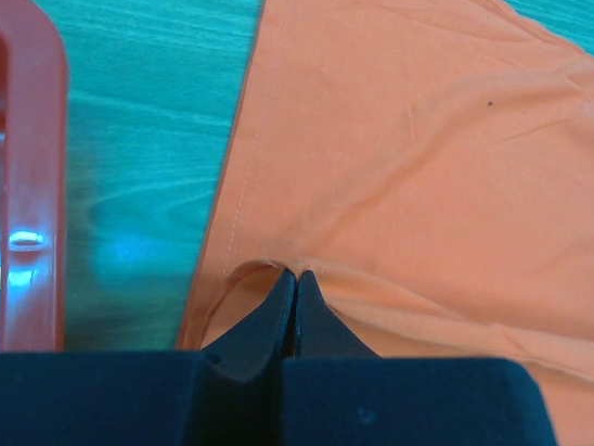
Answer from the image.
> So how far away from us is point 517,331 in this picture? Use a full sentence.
By my estimate, point 517,331 is 265 mm from the camera.
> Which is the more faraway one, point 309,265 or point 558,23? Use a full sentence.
Checking point 309,265 against point 558,23, the farther from the camera turns out to be point 558,23.
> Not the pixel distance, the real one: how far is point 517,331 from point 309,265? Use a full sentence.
Going straight from point 517,331 to point 309,265 covers 150 mm.
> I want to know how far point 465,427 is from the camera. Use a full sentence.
Point 465,427 has a depth from the camera of 30 mm.
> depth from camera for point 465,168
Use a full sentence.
Point 465,168 has a depth from the camera of 278 mm.
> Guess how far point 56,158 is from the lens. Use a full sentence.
Looking through the camera, point 56,158 is about 120 mm away.
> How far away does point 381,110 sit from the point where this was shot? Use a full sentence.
Along the camera's viewing axis, point 381,110 is 259 mm out.
